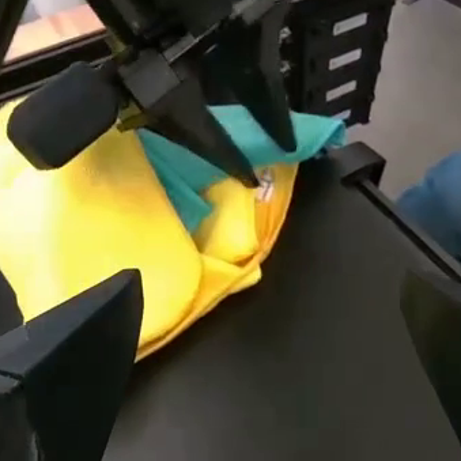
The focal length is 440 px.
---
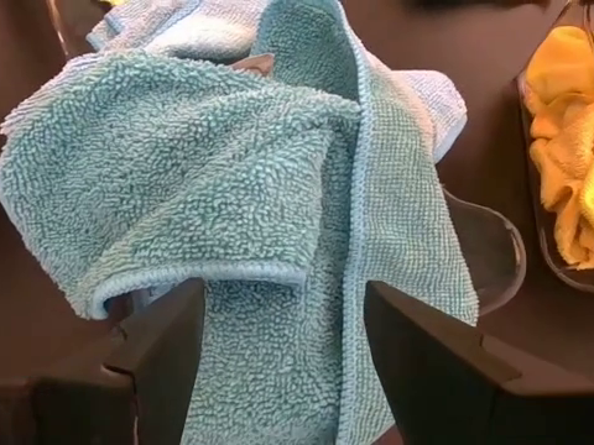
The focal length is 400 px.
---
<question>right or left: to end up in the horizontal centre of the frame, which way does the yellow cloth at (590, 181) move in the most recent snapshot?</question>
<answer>Left</answer>
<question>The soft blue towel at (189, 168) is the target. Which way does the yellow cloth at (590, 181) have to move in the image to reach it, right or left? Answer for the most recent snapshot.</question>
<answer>Left</answer>
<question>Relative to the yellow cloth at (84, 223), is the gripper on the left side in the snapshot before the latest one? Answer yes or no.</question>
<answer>No</answer>
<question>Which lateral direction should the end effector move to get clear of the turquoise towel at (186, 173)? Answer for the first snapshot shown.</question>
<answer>Right</answer>
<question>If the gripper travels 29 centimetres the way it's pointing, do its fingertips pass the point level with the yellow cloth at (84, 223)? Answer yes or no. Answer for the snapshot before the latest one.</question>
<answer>Yes</answer>
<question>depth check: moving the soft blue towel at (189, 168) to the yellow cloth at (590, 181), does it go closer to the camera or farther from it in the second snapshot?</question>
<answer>Farther</answer>
